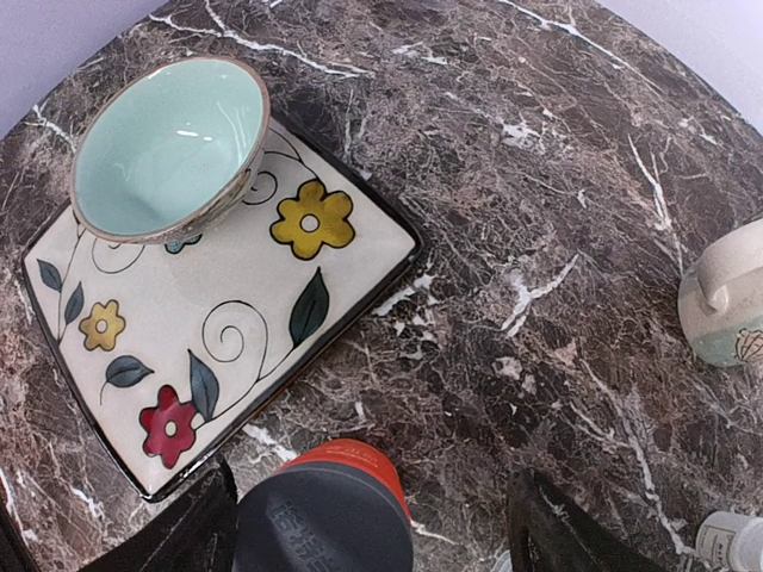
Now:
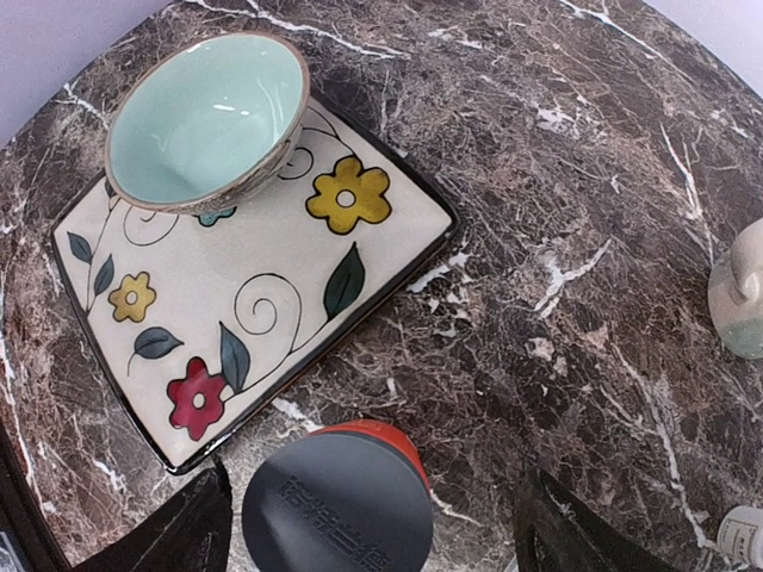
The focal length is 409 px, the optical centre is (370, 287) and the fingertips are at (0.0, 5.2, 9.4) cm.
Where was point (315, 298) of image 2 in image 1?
[281, 325]
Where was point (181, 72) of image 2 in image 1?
[144, 98]
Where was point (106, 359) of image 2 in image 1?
[79, 387]
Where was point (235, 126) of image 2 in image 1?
[199, 152]
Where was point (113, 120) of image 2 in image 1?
[80, 146]
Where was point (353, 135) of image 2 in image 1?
[316, 158]
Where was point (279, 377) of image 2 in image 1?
[248, 404]
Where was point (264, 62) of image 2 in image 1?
[225, 86]
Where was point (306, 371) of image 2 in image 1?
[275, 397]
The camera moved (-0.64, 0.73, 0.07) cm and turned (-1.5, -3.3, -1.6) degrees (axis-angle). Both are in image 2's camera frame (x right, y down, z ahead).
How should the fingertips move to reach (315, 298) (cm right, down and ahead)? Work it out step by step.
Same point in image 1: (281, 325)
Lens distortion: small
Without the rotation = (281, 325) rotated by (1.5, 3.3, 1.6) degrees = (305, 312)
Disparity in y = 312 - 298 = 14 px
Pixels from centre = 312 - 287 = 25 px
Depth = (focal length * move down - pixels from centre * move ahead) / disparity = (409 * 0.73 - 25 * 0.07) / 14 = (298.57 - 1.75) / 14 = 296.82 / 14 = 21.2 cm
Right of the camera = (x - centre x) * depth / focal length = (315 - 370) * 21.2 / 409 = -2.9 cm
Down from the camera = (y - centre y) * depth / focal length = (298 - 287) * 21.2 / 409 = 0.6 cm
From the fingertips = (right, down, depth) - fingertips = (-2.9, 0.6, 21.2) - (0.0, 5.2, 9.4) = (-2.9, -4.6, 11.8) cm
Between the fingers? no
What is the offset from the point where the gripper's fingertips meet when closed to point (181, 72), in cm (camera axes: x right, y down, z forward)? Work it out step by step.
Same point in image 1: (144, 98)
Lens distortion: too large to triangulate
Depth by eye ≈ 20.5 cm
Right of the camera ≈ -11.4 cm
Down from the camera ≈ -12.9 cm
From the fingertips = (right, down, depth) - fingertips = (-11.4, -12.9, 20.5) - (0.0, 5.2, 9.4) = (-11.4, -18.1, 11.1) cm
Between the fingers? no
